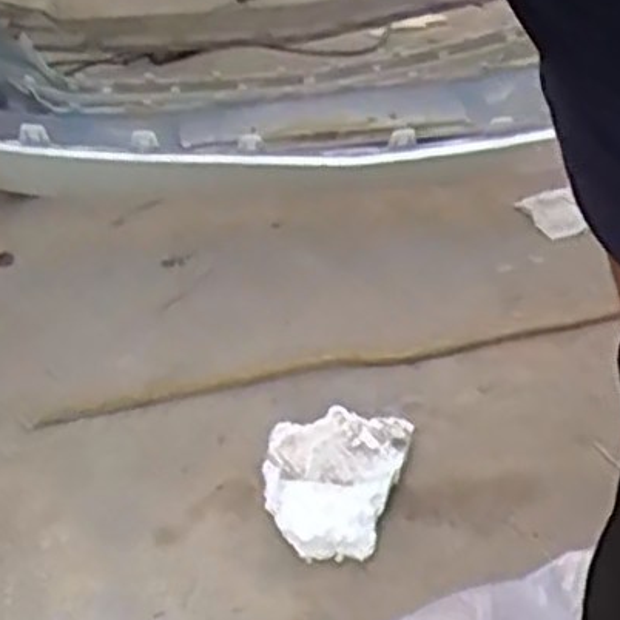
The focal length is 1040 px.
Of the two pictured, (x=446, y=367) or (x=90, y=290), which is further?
(x=90, y=290)

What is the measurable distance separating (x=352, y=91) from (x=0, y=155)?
581mm

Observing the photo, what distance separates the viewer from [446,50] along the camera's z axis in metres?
1.754

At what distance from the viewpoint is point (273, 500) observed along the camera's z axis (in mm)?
927

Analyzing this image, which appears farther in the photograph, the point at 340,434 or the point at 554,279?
the point at 554,279

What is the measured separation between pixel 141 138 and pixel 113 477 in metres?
0.524

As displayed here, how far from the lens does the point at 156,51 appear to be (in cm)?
179.1

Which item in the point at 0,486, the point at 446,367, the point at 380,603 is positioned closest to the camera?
the point at 380,603

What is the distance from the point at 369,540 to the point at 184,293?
0.474 m

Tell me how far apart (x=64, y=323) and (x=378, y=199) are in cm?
46.5

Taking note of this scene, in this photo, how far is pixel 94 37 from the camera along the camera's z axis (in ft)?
5.705

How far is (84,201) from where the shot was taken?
145.3 cm

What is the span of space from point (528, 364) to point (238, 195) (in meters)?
0.475

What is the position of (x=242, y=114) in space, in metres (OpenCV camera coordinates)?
(-0.105, -0.302, 1.625)

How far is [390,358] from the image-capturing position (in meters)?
1.162

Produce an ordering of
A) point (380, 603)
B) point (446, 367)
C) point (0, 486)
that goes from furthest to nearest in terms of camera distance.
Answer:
point (446, 367), point (0, 486), point (380, 603)

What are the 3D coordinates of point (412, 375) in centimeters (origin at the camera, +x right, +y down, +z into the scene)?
(11.1, 7.1, 113.5)

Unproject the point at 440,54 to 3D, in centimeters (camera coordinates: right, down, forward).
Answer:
(21.1, -41.6, 174.0)

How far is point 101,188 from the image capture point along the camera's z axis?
148.0 centimetres

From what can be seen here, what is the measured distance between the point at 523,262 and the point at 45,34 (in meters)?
0.873

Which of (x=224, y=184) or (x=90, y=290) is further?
(x=224, y=184)

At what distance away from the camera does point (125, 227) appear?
1423 mm

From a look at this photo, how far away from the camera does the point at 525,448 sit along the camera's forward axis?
3.428 feet
